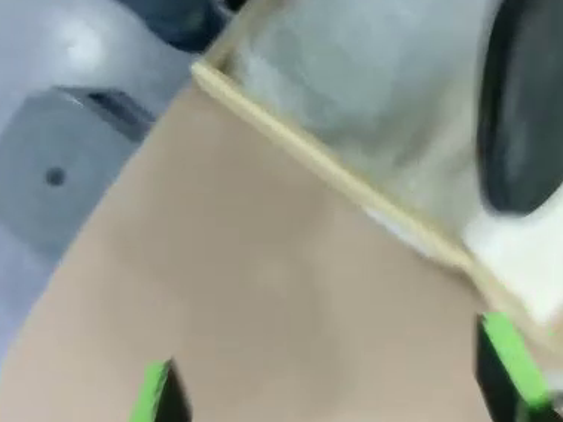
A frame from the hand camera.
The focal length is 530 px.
Of the spot at (86, 78) and the spot at (140, 247), which has the smaller depth? Tell me briefly.
It's the spot at (140, 247).

please estimate depth for the spot at (122, 421)
Roughly is fine. Tell me briefly.
Looks like 435 millimetres.

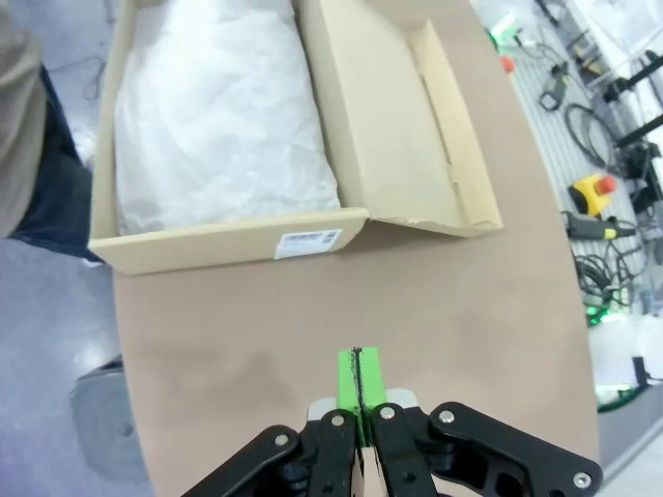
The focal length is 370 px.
Of the spot at (591, 222) and the box seen at (208, 242), which has the smaller depth? Tell me briefly.
It's the box seen at (208, 242).

please estimate depth for the spot at (271, 299)
Roughly is fine. Tell me briefly.
Looks like 367 millimetres.

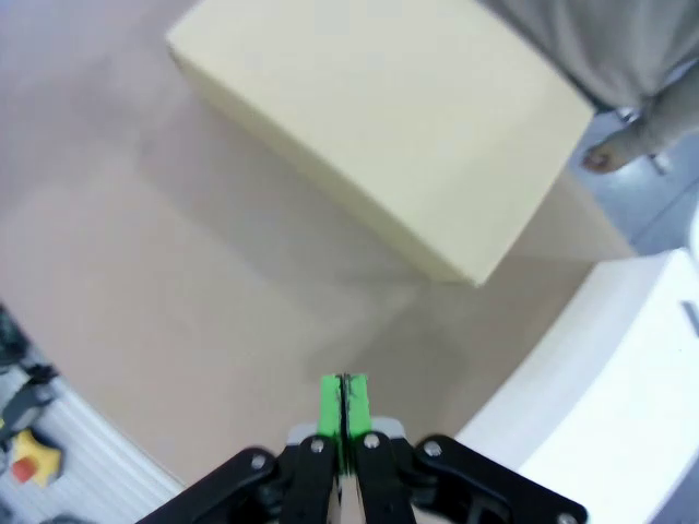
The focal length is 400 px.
Of the box seen at (382, 142) and the spot at (272, 223), which has the smaller depth? Tell me briefly.
It's the box seen at (382, 142).

please estimate depth for the spot at (243, 466)
Roughly is fine. Tell me briefly.
Looks like 88 millimetres.

